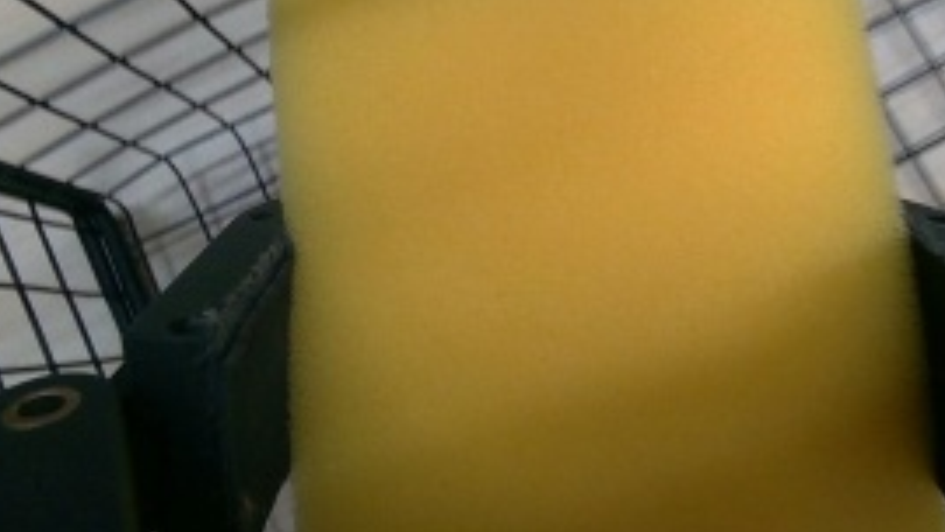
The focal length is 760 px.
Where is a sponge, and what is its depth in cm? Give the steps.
Position in the image: (586, 257)
Opposite edges: (294, 288), (906, 253)
Span in pixels = √((906 − 294)² + (288 − 253)²) = 613 px
Actual span ≈ 6.8 cm
Depth = focal length × actual span / span in pixels = 760 × 6.8 / 613 = 8.4 cm
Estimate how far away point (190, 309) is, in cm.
6.9
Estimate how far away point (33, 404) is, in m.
0.064
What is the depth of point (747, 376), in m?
0.082
